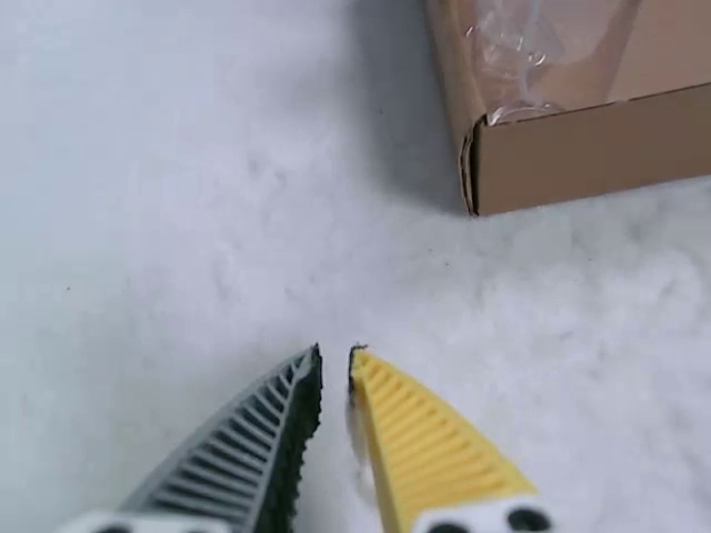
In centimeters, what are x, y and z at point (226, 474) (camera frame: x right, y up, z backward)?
(-2.4, -3.7, -9.0)

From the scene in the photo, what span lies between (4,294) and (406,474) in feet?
0.66

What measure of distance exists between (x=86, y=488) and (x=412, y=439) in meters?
0.13

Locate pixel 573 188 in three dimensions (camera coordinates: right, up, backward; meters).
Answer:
(0.071, 0.027, -0.164)

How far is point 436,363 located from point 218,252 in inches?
3.73

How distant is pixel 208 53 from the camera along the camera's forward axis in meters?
0.24

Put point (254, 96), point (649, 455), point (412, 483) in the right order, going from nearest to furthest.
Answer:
point (412, 483) → point (649, 455) → point (254, 96)

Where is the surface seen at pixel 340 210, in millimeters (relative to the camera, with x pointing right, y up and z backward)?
(-6, 22, -189)

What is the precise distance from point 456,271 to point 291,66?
12.9 centimetres

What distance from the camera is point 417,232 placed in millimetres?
178

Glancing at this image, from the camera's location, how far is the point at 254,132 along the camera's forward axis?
0.22m

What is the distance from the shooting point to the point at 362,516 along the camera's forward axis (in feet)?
0.49

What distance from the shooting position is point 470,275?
0.548 feet

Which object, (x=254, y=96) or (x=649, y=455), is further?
(x=254, y=96)

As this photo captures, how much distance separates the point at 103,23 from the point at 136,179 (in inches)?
4.46

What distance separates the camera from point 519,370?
152 mm

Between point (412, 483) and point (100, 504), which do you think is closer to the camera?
point (412, 483)

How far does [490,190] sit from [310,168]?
0.252 ft

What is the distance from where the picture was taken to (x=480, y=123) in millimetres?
134

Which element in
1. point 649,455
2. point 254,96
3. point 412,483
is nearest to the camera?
point 412,483

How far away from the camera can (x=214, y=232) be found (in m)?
0.20

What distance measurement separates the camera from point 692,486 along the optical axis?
0.432 feet

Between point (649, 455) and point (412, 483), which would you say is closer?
point (412, 483)
